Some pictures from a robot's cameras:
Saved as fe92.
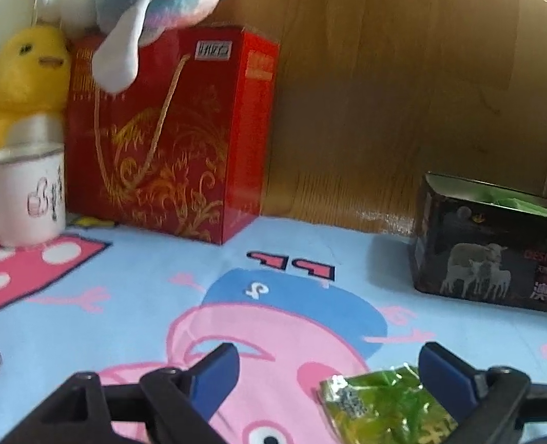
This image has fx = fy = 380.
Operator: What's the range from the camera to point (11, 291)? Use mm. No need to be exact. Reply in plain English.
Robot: Looks like 235 millimetres.
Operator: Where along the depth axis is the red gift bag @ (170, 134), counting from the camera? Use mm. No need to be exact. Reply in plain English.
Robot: I'd say 335 millimetres.
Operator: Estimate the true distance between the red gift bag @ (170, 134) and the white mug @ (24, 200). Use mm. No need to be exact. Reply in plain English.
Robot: I'd say 149 millimetres.
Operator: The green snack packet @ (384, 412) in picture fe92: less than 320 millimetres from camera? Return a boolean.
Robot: True
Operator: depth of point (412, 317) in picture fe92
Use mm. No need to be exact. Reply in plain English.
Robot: Somewhere near 252 millimetres.
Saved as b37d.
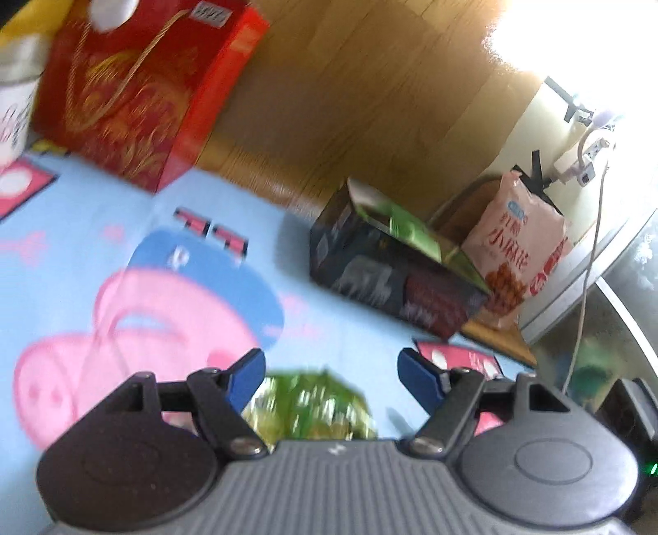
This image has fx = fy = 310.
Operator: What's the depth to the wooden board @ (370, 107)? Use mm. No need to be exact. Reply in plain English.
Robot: It's roughly 335 millimetres from the lens.
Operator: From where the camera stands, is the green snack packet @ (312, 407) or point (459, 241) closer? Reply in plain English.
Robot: Should be the green snack packet @ (312, 407).
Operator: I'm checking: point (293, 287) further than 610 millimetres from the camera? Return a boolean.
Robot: False
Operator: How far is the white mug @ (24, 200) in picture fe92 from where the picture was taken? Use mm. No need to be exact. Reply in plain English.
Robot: The white mug @ (24, 200) in picture fe92 sits about 292 millimetres away.
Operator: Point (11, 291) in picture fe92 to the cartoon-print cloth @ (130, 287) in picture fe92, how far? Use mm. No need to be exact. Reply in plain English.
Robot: I get 99 millimetres.
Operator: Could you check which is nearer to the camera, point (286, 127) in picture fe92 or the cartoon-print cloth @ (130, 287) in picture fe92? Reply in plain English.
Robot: Closer: the cartoon-print cloth @ (130, 287) in picture fe92
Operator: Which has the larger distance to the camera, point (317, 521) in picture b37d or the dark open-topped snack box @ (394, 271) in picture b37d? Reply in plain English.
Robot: The dark open-topped snack box @ (394, 271) in picture b37d.
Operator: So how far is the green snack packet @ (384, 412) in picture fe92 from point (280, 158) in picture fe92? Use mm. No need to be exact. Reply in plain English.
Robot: Around 340 millimetres, point to point.
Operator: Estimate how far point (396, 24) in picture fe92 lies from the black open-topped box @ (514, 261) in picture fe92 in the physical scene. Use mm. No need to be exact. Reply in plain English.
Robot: My estimate is 282 millimetres.
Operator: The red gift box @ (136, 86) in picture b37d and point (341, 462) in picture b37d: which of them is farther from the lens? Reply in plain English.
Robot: The more distant is the red gift box @ (136, 86) in picture b37d.
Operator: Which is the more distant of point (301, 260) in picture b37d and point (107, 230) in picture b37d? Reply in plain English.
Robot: Point (301, 260) in picture b37d is more distant.
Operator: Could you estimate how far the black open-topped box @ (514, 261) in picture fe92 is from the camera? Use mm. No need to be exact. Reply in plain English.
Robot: The camera is 261 millimetres from the black open-topped box @ (514, 261) in picture fe92.
